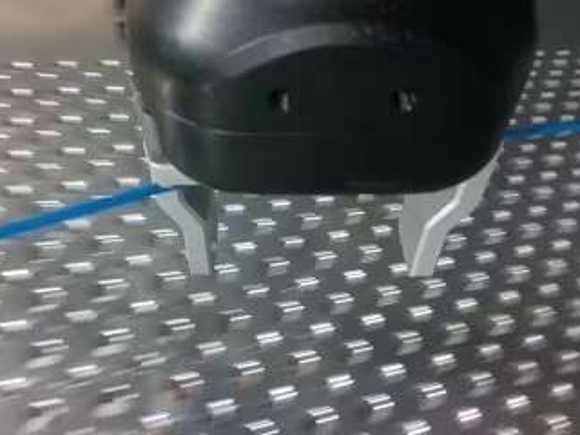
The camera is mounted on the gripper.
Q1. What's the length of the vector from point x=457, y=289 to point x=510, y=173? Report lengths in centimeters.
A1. 8.4 cm

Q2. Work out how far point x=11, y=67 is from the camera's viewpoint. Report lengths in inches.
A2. 10.0 in

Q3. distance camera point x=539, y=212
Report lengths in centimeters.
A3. 25.9 cm

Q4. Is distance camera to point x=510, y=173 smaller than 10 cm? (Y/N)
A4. N

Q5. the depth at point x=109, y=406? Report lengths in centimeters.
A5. 16.4 cm

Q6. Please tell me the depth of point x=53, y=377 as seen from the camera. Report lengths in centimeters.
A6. 16.6 cm

